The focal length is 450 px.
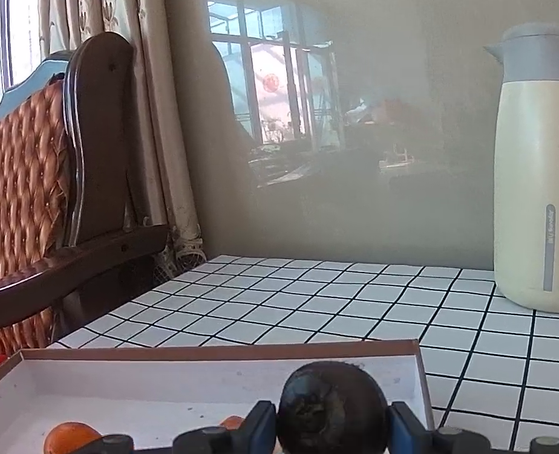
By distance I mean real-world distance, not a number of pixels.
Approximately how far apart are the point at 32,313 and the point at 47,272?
5.6cm

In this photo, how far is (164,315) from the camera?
0.51 metres

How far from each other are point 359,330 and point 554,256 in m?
0.19

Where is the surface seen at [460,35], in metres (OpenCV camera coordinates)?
(0.207, -0.240, 0.481)

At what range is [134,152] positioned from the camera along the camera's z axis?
2.400 feet

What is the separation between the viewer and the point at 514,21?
0.44 m

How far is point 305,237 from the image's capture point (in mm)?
665

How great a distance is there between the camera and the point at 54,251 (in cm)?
62.2

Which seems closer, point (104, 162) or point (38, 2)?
point (104, 162)

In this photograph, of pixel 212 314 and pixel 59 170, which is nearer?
pixel 212 314

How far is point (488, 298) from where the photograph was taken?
41.3cm

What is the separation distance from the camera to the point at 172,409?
303mm

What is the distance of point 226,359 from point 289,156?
15.99 inches

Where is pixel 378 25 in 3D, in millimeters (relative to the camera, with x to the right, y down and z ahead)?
(118, -265, 535)

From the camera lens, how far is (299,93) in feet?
2.04

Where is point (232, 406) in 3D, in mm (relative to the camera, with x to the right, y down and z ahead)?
(-35, 124, 298)

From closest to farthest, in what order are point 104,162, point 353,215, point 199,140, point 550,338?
point 550,338
point 353,215
point 104,162
point 199,140

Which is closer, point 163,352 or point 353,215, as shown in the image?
point 163,352

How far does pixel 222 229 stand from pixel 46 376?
1.462 ft

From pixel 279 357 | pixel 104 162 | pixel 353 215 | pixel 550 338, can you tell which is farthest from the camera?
pixel 104 162

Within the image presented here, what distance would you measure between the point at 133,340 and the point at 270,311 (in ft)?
0.49

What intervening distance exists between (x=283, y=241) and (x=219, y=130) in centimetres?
20.6

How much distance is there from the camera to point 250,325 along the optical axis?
440mm
